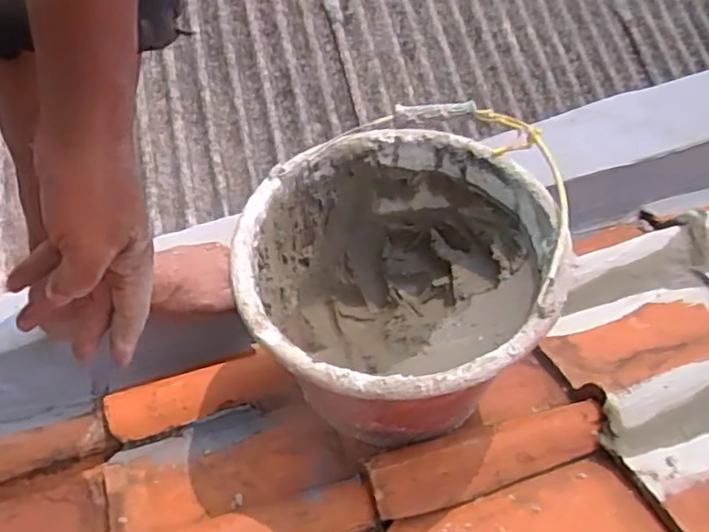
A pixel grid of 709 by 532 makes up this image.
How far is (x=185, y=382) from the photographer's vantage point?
2.317 ft

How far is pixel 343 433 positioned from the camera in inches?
26.89

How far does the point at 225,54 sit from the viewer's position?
67.06 inches

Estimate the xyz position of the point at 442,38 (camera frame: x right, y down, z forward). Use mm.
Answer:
(245, -629, 1876)

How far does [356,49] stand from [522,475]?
1427 mm

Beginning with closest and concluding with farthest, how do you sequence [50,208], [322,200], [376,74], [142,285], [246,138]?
[50,208], [142,285], [322,200], [246,138], [376,74]

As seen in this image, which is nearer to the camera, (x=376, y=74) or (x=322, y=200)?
(x=322, y=200)

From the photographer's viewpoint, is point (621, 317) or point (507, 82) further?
point (507, 82)

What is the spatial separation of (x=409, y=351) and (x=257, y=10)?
145.5 cm

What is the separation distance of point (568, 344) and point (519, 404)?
3.49 inches

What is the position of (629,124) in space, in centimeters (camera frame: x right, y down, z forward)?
(40.0, -20.6, 98.4)

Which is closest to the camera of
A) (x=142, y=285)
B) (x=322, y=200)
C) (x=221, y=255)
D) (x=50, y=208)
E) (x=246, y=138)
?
(x=50, y=208)

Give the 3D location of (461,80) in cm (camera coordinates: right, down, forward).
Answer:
(28.9, -50.1, 183.1)

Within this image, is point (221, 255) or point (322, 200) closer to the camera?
point (322, 200)

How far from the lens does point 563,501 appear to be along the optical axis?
1.958 ft

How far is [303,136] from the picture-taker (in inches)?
64.67

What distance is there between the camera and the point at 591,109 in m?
0.95

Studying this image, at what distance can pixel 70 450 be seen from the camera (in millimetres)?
684

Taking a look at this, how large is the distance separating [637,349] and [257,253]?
0.42 m

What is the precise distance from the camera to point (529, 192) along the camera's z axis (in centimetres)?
60.8

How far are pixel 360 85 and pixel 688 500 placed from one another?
137.2 centimetres

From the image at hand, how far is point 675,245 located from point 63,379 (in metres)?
0.74

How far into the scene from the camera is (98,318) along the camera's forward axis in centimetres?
48.0
